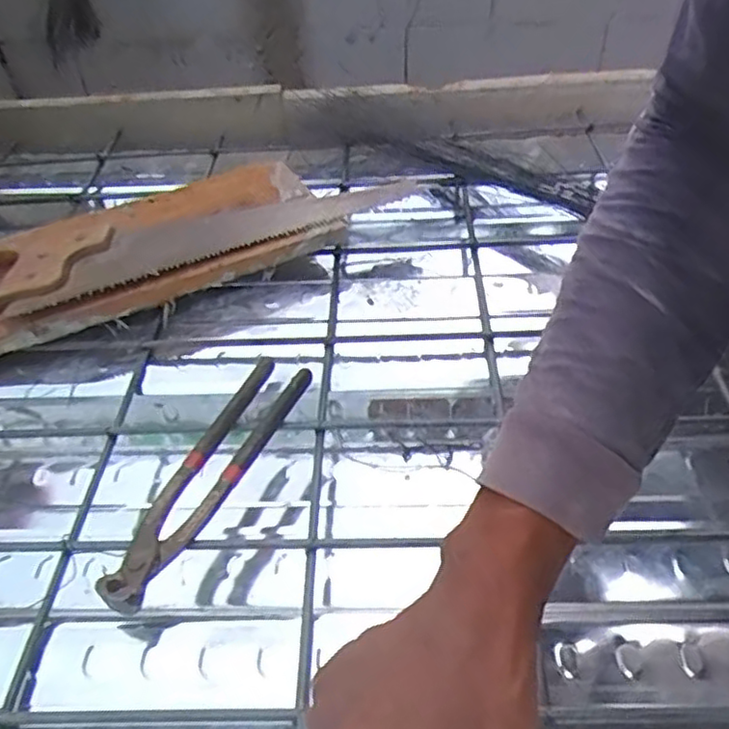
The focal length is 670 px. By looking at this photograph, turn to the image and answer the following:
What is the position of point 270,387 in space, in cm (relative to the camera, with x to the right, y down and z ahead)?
(-8.0, 1.9, 57.0)

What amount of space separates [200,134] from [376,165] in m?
0.24

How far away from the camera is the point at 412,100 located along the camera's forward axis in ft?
2.90

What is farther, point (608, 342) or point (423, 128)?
point (423, 128)

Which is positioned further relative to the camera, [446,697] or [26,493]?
[26,493]

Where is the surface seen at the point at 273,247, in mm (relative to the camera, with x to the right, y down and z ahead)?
(-87, -112, 643)

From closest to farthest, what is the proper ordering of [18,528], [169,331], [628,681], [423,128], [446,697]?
[446,697] → [628,681] → [18,528] → [169,331] → [423,128]

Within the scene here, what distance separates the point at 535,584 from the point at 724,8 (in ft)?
0.81

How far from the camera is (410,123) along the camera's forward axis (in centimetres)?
87.3

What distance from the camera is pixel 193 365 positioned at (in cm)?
59.5

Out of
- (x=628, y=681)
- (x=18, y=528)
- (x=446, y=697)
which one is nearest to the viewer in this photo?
(x=446, y=697)

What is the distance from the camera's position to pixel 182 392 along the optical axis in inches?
22.53

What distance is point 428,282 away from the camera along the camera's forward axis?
0.66 m

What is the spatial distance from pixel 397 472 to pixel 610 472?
27.2cm

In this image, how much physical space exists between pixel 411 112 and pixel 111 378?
1.736 ft

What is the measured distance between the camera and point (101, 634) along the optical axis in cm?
42.3

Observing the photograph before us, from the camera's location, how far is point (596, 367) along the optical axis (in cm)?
30.1

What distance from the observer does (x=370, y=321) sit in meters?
0.62

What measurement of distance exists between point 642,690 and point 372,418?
0.27 m

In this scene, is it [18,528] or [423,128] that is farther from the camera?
[423,128]

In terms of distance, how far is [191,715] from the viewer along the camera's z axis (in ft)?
1.22

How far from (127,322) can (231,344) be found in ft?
0.33

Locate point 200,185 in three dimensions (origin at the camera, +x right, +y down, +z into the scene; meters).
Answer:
(-0.176, -0.191, 0.721)
